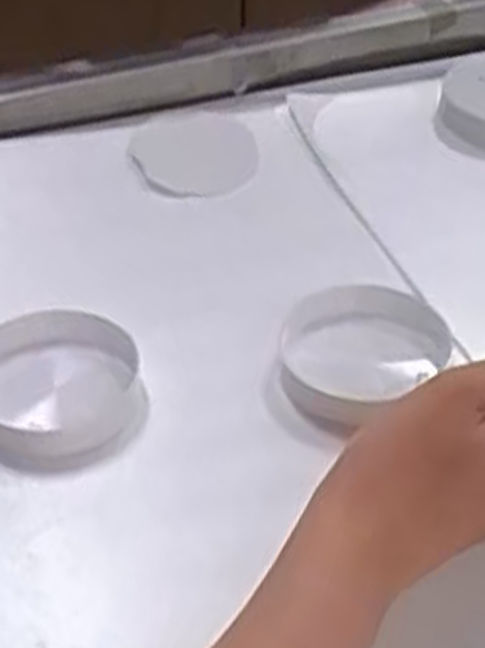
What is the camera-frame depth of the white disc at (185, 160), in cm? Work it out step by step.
Edges: (136, 168), (256, 142)
Physical span parallel to the image plane: about 6.9 cm
Span in pixels = sqrt((256 - 136)^2 + (168 - 142)^2) = 123 px
Focal length: about 1120 px
Depth = focal length * physical span / span in pixels = 1120 * 6.9 / 123 = 62.8 cm
